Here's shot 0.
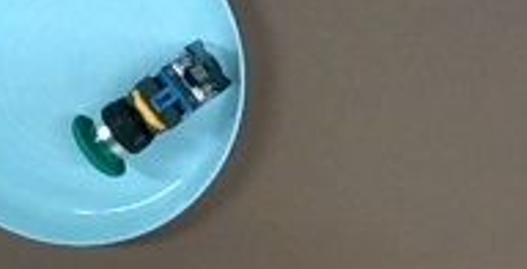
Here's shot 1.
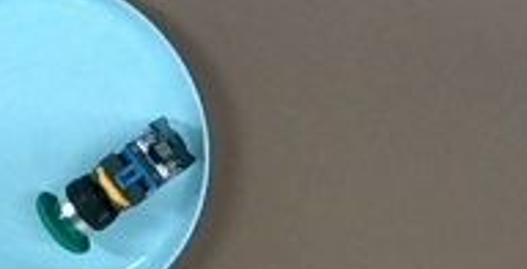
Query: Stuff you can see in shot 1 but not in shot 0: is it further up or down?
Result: up
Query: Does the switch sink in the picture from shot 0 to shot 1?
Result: yes
